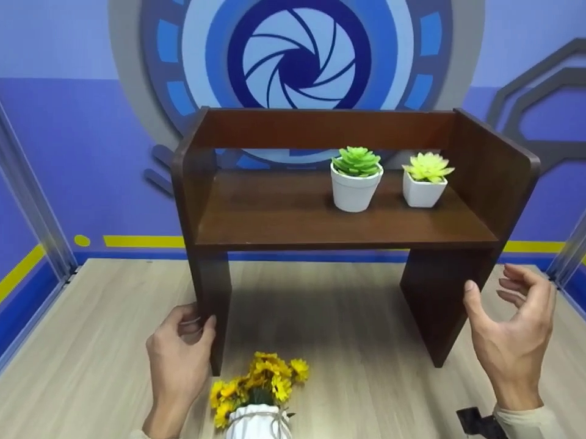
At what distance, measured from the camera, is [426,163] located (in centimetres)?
44.8

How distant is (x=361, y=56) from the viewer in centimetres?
53.9

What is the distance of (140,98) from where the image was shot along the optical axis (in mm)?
575

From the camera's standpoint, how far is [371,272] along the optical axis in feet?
2.54

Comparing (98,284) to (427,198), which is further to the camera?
(98,284)

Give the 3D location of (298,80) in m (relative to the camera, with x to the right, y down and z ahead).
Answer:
(0.010, -0.244, 0.561)

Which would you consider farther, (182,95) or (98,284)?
(98,284)

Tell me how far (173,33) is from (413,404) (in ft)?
2.35

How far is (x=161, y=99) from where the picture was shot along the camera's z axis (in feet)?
1.89

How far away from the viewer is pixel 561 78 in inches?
22.01

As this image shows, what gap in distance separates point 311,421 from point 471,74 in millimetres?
634

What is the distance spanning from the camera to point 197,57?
535mm

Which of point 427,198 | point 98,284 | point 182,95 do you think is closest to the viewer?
point 427,198

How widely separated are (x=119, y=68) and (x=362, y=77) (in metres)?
0.41

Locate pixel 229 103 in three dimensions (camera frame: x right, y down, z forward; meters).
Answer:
(-0.114, -0.210, 0.582)

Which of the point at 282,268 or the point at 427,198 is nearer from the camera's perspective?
the point at 427,198

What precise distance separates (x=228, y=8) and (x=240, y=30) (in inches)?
1.33

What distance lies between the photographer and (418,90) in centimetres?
57.4

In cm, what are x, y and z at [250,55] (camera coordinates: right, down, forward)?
(-7.2, -27.5, 53.5)

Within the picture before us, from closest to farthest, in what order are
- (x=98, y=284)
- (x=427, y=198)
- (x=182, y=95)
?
(x=427, y=198), (x=182, y=95), (x=98, y=284)

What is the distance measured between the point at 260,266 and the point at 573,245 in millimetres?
734

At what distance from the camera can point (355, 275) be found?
762 millimetres

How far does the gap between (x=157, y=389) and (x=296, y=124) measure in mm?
472
